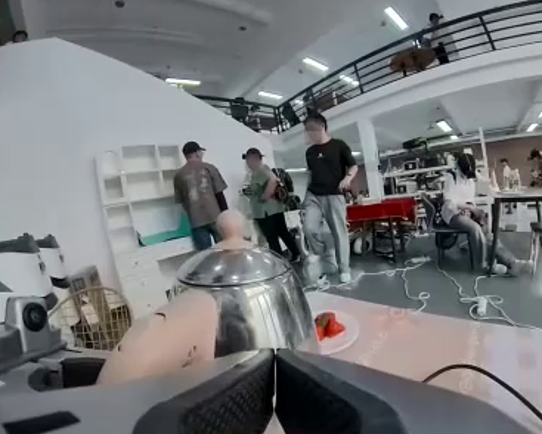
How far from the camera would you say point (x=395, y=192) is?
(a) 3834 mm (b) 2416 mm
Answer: (a) 3834 mm
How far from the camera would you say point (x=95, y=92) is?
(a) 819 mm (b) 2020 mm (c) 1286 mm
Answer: (b) 2020 mm
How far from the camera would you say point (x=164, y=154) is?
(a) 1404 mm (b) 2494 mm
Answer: (b) 2494 mm
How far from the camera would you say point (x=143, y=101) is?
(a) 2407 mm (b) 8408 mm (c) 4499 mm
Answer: (a) 2407 mm
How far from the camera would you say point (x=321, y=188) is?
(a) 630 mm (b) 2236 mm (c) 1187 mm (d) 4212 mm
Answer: (b) 2236 mm
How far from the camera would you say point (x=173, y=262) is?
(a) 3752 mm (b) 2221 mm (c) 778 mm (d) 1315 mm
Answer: (b) 2221 mm
